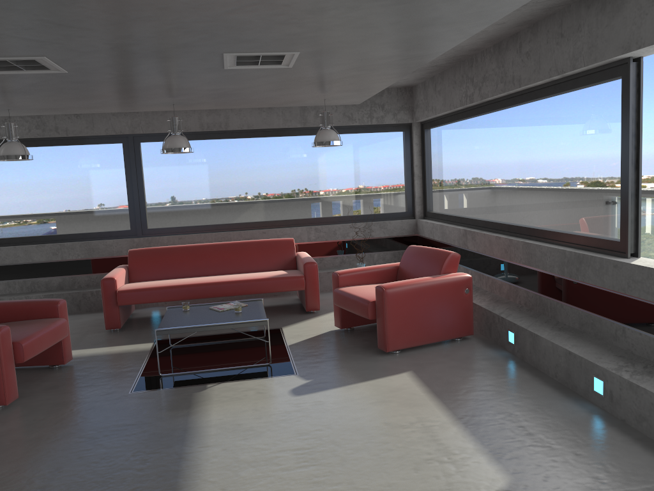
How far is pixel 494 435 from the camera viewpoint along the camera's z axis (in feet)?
12.0

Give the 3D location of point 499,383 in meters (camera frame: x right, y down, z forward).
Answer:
(1.38, 1.10, 4.52)

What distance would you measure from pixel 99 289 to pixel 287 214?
2.90m

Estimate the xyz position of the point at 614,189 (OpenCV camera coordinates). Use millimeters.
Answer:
(2302, -447, 4531)

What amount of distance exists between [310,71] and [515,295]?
307 cm

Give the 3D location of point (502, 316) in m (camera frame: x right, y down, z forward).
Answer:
(1.67, 0.68, 5.38)

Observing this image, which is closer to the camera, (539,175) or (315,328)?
(539,175)

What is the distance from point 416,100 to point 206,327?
5.09 metres

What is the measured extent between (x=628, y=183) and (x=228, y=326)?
349cm

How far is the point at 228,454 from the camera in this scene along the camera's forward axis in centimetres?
359

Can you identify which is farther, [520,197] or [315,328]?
[315,328]

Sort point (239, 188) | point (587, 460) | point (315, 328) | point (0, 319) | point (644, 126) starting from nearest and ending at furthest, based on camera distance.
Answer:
point (587, 460), point (0, 319), point (315, 328), point (239, 188), point (644, 126)

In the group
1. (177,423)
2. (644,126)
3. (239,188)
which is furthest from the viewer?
(644,126)

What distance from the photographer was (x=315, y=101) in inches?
277

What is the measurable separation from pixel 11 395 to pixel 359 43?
12.7ft

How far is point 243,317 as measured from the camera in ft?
17.7

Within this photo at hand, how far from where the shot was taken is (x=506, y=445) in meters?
3.51

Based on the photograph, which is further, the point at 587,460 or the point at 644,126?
the point at 644,126

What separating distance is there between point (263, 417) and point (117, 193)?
17.4 feet

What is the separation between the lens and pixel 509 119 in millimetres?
6140

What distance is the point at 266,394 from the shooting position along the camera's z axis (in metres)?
4.56

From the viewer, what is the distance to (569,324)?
4.96 metres

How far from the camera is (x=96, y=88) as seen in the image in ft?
17.4
